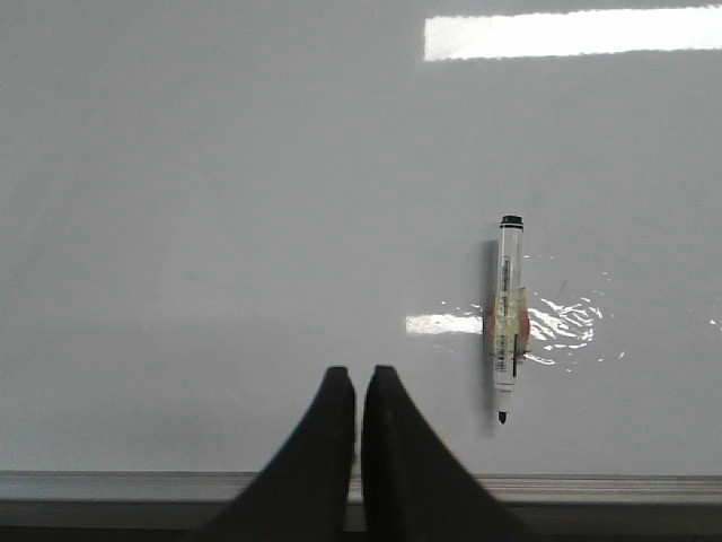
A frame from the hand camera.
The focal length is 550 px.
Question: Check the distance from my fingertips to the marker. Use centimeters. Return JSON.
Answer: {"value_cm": 27.0}

